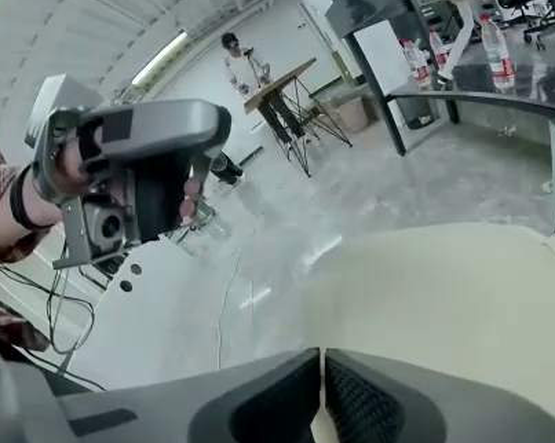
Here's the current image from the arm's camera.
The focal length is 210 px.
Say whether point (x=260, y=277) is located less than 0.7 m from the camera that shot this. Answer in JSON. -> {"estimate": false}
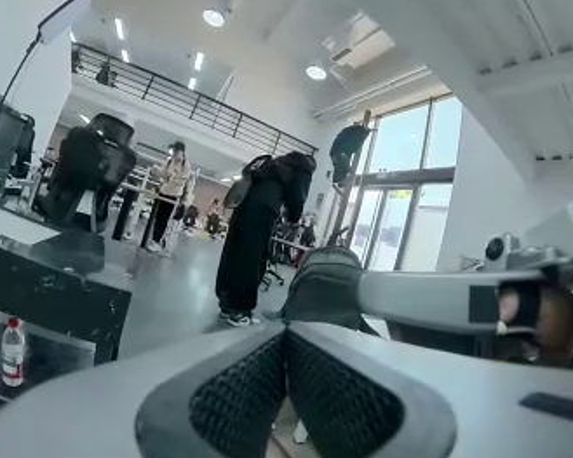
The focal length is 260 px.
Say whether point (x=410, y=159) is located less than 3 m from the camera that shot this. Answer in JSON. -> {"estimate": false}
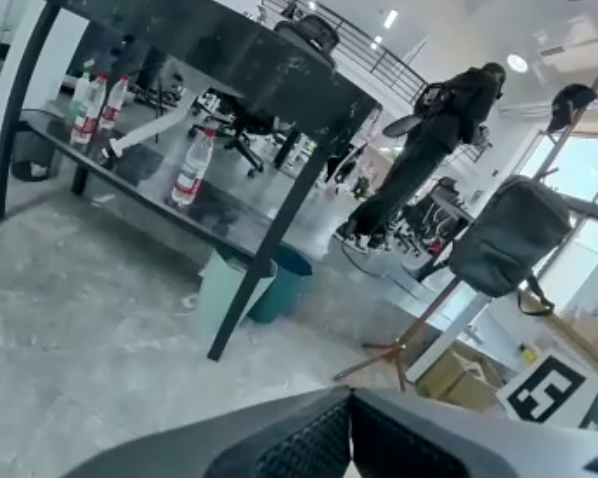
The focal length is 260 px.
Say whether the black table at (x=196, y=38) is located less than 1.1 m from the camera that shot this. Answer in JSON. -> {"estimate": true}
